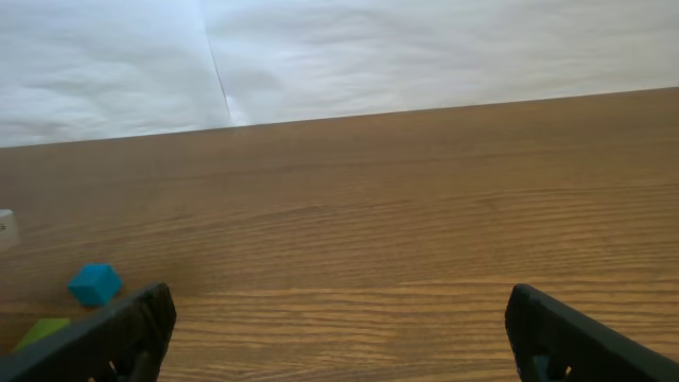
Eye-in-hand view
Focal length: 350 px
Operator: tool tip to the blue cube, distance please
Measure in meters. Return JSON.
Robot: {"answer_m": 0.311}
